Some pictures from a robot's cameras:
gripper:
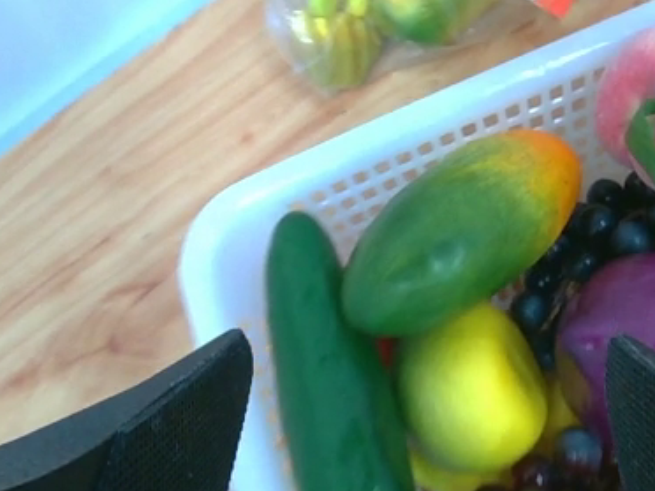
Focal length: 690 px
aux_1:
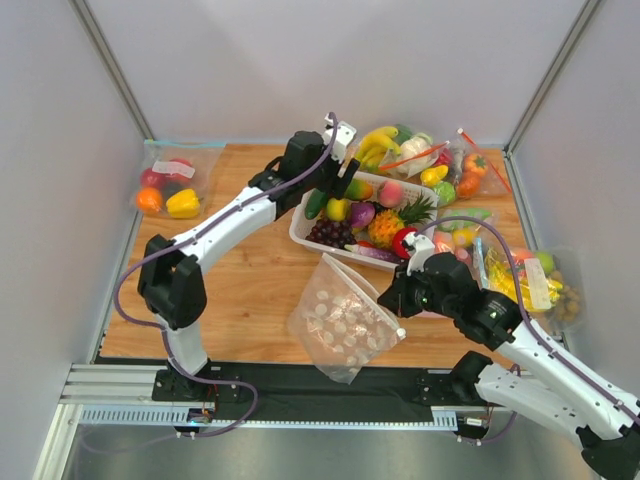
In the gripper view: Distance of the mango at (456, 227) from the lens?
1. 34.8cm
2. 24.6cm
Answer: 2
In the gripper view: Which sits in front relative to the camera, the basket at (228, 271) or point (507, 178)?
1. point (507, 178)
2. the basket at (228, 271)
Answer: 1
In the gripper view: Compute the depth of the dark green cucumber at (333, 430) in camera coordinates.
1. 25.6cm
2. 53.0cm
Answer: 1
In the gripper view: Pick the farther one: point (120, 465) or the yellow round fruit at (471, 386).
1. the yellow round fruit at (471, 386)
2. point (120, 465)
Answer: 1
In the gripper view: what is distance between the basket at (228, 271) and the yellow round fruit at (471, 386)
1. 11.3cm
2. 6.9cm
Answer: 1
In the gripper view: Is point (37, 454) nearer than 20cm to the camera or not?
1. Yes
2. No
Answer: 1
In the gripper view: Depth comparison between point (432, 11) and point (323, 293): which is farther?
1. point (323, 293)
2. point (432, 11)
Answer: 2
